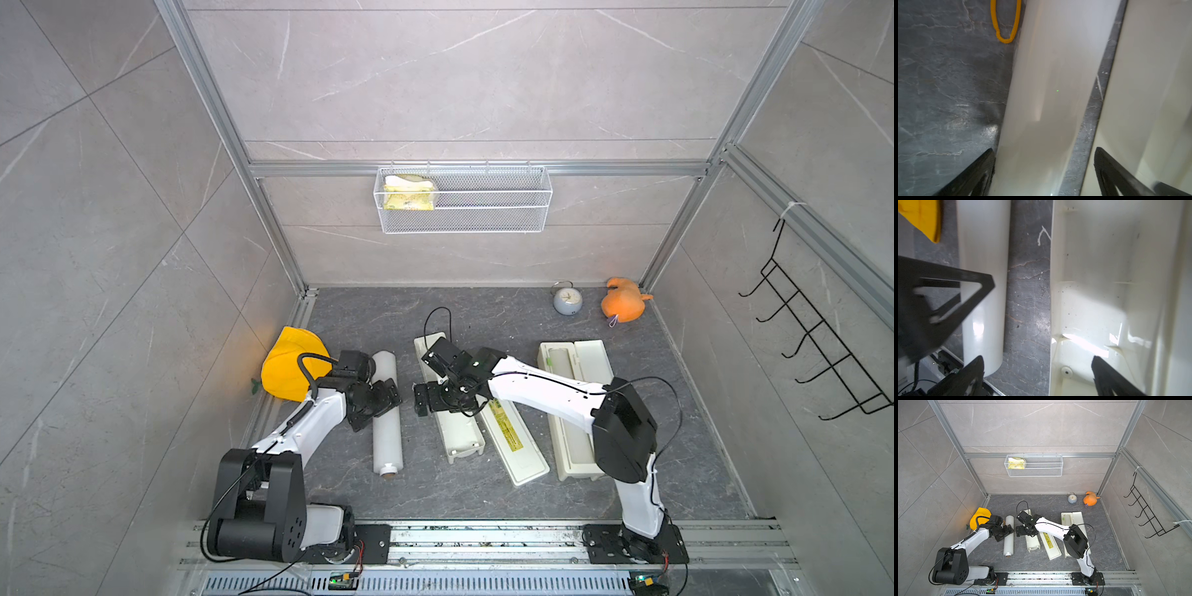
The horizontal and vertical correction to target the dispenser located at x=1100, y=302 is 7.9cm right and 1.8cm up.
The distance from the camera to the dispenser located at x=1100, y=302 comes out to 14.7cm.
